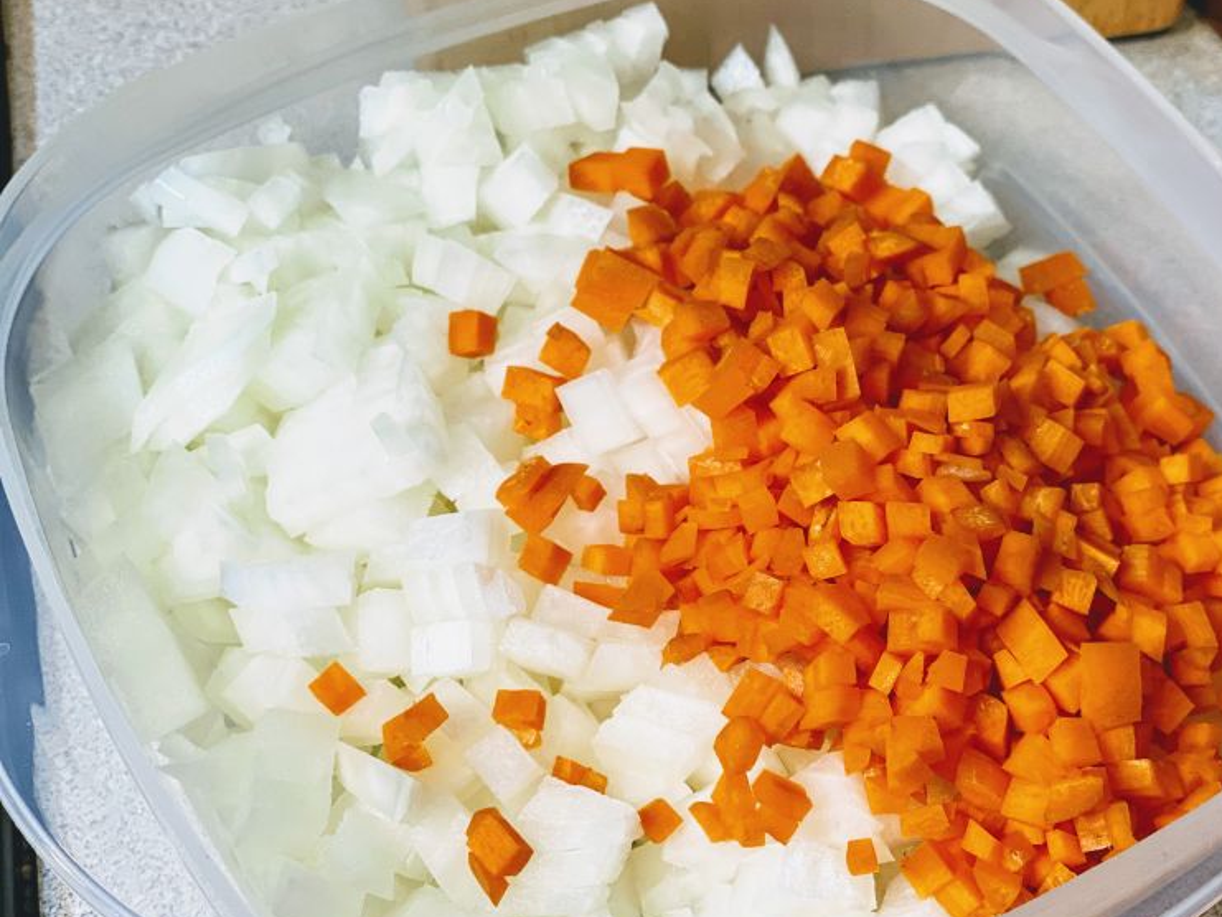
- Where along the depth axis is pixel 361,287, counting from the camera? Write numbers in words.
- thirty-three centimetres
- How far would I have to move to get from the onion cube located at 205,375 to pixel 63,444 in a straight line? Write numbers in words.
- two centimetres
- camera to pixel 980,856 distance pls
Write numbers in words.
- twenty-nine centimetres
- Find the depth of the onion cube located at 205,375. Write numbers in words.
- thirty-two centimetres
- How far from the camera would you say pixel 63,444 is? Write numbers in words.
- thirty-two centimetres
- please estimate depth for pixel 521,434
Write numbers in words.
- thirty-three centimetres
